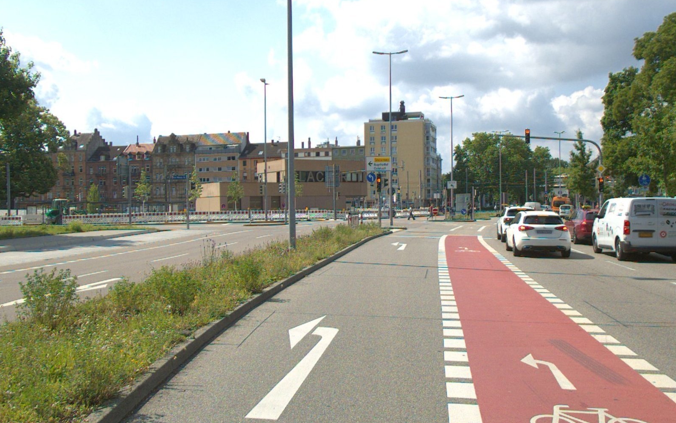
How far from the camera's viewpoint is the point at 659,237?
20289mm

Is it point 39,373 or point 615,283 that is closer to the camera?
point 39,373

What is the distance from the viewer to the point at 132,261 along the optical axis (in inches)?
849

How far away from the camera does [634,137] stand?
27.8 meters

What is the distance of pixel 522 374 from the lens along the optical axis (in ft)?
21.2

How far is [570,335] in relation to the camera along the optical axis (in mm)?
8513

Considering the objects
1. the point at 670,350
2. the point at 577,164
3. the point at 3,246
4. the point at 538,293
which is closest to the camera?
the point at 670,350

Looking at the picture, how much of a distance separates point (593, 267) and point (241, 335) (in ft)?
41.2

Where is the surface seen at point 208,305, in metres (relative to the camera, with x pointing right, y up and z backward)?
(-1.73, -1.21, -9.18)

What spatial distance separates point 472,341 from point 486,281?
6.79 meters

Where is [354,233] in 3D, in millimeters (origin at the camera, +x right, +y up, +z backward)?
(784, -960, -31662)

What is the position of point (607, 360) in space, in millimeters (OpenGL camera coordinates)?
(2800, -1471, -7086)

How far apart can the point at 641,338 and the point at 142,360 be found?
19.3 feet

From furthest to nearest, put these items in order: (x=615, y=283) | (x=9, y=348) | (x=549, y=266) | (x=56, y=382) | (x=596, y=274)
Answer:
(x=549, y=266), (x=596, y=274), (x=615, y=283), (x=9, y=348), (x=56, y=382)

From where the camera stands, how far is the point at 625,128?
74743 millimetres

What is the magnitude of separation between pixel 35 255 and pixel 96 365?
2230cm

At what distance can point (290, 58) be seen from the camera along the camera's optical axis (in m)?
19.9

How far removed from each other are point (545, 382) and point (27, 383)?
14.5ft

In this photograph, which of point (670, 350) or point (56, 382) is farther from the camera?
point (670, 350)

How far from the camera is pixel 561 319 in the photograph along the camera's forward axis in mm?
9854

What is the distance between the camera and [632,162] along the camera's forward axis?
28.9m

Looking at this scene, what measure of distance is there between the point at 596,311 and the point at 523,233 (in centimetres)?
1163

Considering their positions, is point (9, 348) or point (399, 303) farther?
point (399, 303)
